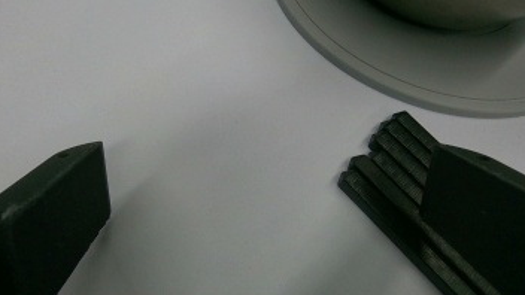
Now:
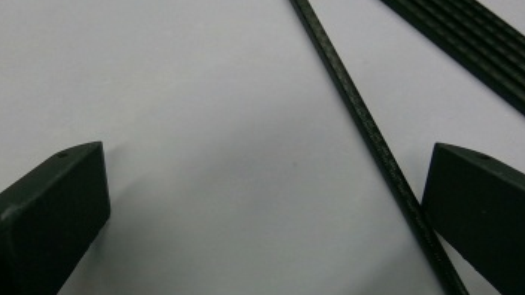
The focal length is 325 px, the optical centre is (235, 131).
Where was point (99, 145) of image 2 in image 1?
on the gripper
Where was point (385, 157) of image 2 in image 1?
moved
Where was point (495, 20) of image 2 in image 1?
out of view
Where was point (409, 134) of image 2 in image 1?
out of view
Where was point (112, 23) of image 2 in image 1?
out of view
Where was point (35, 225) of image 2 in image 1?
on the gripper
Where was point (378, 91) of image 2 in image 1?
out of view
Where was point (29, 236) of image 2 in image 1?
on the gripper
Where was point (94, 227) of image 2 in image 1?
on the gripper
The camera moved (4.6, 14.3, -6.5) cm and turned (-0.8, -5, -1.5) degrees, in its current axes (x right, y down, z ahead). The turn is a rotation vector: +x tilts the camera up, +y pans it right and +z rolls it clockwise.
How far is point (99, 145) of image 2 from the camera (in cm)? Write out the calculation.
Match in image 1: it moves with the camera, so can't triangulate
Depth ≈ 8.0 cm
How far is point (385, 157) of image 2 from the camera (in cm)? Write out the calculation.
Match in image 1: it moved, so can't triangulate
Depth ≈ 10.5 cm
